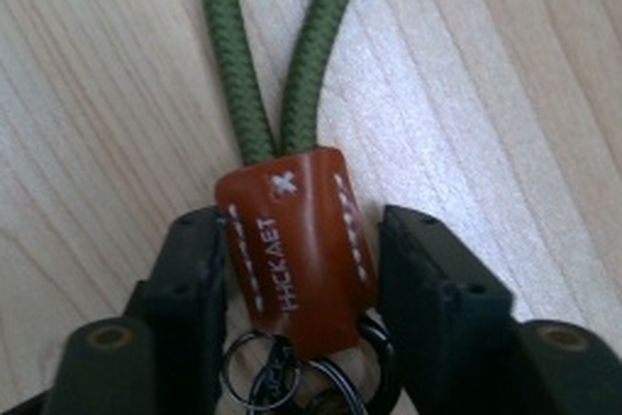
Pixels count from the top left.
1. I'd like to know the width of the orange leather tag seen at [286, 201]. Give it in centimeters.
I'd put it at 2.1 centimeters.
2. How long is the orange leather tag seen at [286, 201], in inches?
Roughly 1.3 inches at its longest.
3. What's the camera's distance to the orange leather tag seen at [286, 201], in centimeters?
I'd estimate 8.2 centimeters.
